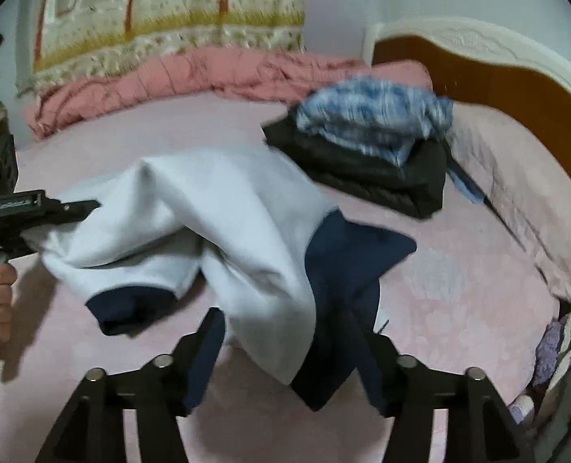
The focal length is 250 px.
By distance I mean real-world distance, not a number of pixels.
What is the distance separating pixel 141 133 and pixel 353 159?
542 millimetres

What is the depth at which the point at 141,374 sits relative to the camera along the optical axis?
62mm

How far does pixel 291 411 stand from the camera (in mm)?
139

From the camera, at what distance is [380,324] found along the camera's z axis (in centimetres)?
19.4

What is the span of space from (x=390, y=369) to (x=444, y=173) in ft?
1.163

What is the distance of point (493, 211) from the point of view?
0.365 metres

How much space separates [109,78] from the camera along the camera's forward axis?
0.828 meters

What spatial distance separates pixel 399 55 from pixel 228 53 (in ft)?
2.671

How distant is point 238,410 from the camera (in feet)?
0.447

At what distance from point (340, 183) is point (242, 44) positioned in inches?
44.76

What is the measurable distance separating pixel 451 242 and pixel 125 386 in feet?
1.183

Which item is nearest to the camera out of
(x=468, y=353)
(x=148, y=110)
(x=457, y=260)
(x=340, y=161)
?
(x=468, y=353)

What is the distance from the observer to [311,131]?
13.40 inches

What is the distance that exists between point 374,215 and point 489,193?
299 mm

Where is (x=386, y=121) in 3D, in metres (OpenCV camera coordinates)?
(0.123, -0.137, 0.270)

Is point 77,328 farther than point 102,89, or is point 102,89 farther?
point 102,89

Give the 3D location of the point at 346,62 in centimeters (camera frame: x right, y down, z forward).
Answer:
(23.1, -65.6, 78.3)

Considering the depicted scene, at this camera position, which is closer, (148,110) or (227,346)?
(227,346)

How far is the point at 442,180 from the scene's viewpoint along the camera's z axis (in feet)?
1.018

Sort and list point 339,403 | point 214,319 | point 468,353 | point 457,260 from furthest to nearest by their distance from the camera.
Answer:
point 457,260
point 468,353
point 339,403
point 214,319

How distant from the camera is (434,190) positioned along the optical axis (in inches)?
11.72

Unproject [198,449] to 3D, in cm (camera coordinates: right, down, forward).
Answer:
(-5.8, 14.3, 11.1)

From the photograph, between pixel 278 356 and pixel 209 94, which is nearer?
pixel 278 356
